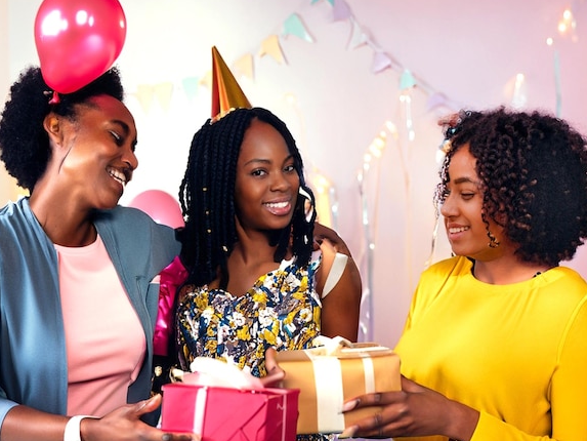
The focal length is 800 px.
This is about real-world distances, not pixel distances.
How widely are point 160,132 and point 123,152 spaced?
2.19 m

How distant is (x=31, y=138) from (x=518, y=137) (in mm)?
1117

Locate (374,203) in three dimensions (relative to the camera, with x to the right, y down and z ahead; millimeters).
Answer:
(377, -79, 3713)

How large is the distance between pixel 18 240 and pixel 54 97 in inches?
14.5

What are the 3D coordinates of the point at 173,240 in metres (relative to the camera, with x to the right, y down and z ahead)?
(-0.32, 0.05, 2.11)

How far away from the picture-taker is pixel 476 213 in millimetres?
1561

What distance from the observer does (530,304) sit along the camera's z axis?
1.50 m

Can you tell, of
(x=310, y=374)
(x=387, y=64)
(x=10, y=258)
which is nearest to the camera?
(x=310, y=374)

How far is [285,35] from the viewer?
386cm

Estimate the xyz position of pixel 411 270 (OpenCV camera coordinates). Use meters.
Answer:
(0.54, 0.23, 3.67)

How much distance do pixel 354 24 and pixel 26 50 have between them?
70.1 inches

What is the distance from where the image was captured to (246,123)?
6.61 ft

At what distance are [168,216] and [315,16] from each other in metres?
1.45

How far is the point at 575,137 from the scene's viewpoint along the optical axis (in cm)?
157

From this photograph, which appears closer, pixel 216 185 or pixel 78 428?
pixel 78 428

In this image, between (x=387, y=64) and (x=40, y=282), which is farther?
(x=387, y=64)

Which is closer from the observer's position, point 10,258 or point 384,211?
point 10,258

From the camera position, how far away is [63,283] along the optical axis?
5.93 feet

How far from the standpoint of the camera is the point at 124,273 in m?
1.90

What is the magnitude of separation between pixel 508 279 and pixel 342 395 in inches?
18.1

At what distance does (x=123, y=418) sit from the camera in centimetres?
138

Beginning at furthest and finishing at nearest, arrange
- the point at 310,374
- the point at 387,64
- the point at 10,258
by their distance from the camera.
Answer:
the point at 387,64 > the point at 10,258 > the point at 310,374

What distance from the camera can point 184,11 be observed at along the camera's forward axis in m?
4.07
